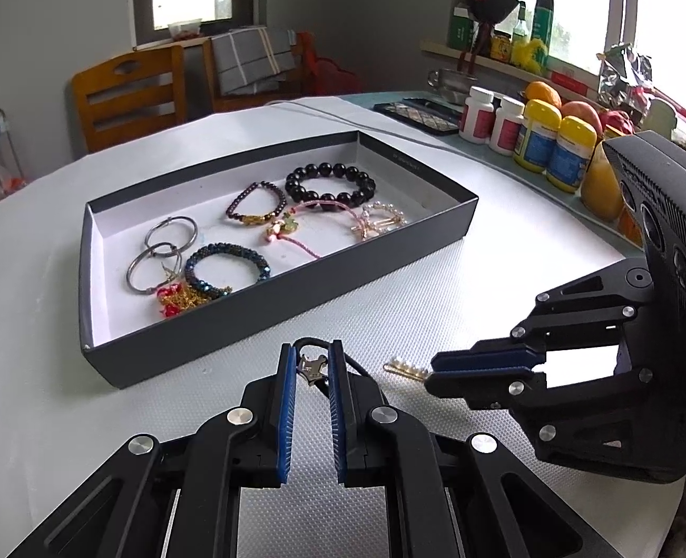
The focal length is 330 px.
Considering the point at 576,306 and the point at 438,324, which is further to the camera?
the point at 438,324

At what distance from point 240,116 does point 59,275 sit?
404mm

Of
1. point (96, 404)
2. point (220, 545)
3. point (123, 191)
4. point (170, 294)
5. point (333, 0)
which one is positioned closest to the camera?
point (220, 545)

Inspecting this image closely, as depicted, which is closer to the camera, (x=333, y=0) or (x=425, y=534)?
(x=425, y=534)

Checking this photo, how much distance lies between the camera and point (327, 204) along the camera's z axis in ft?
0.900

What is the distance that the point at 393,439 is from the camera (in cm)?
7.2

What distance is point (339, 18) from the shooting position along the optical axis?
1.041 metres

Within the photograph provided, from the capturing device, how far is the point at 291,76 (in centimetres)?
102.7

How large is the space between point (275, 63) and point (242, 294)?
113.9 cm

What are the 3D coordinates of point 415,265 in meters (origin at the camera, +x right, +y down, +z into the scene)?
(0.056, -0.011, 0.243)

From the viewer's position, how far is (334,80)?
103.5 cm

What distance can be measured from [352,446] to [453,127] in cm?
55.7

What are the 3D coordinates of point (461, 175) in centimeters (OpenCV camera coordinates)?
(15.0, -12.7, 37.2)

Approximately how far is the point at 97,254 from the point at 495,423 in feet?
0.983

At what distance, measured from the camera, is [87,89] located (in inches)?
27.38

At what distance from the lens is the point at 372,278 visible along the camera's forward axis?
22.3 centimetres

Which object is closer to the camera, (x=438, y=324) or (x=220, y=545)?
(x=220, y=545)

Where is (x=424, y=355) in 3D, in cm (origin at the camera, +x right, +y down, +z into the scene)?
(4.9, 4.5, 18.5)

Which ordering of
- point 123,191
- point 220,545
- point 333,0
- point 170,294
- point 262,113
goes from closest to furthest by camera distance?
point 220,545, point 170,294, point 123,191, point 262,113, point 333,0

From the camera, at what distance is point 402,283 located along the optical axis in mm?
228

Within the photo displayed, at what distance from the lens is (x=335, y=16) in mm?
1041

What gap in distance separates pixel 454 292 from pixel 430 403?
91mm

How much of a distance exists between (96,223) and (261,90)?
101.0cm
